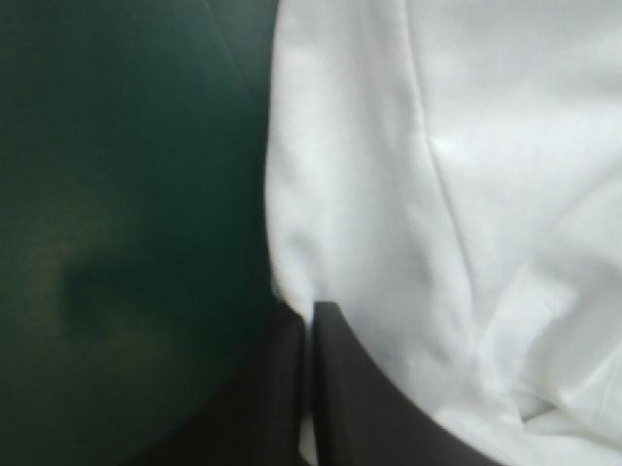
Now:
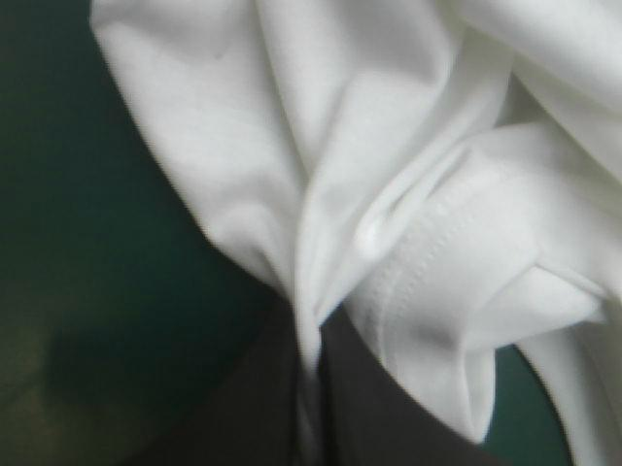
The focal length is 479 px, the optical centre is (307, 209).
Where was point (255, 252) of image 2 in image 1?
moved
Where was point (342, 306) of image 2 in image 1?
moved
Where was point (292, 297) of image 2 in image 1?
moved
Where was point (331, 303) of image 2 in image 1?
moved
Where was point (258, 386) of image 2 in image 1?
on the gripper
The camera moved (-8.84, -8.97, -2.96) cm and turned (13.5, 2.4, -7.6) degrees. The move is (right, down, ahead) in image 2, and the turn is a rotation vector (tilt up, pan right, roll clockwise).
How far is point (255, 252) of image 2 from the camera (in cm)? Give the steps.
Match in image 1: it moved, so can't triangulate
Depth ≈ 11.3 cm
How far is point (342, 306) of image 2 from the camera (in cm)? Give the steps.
Match in image 1: it moved, so can't triangulate
Depth ≈ 11.3 cm
